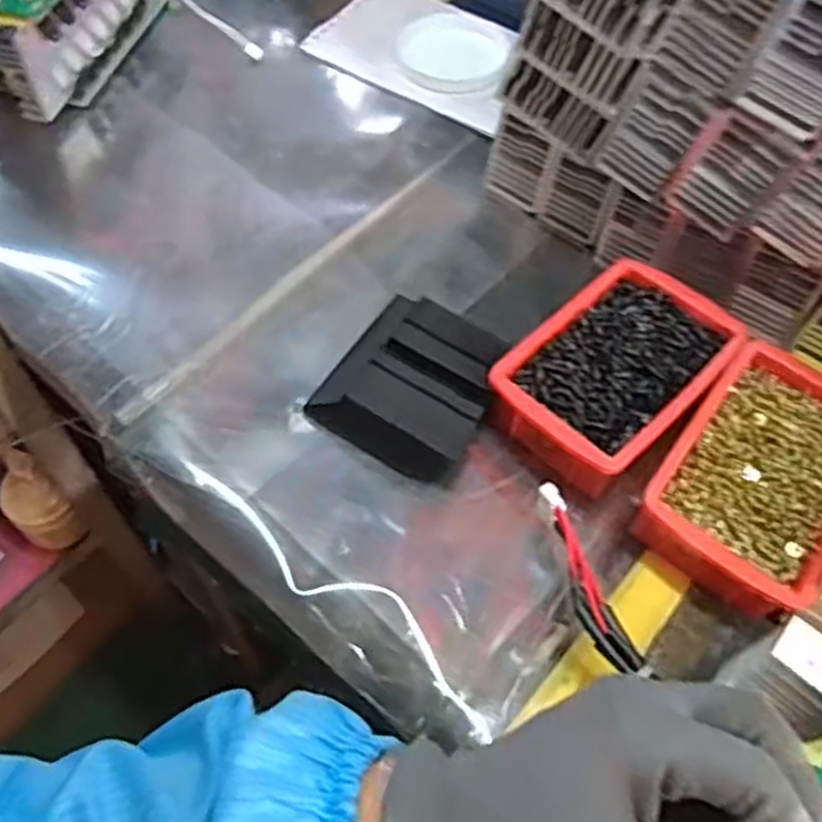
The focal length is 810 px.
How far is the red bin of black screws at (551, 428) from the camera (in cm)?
52.6
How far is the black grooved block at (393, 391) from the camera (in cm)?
53.5
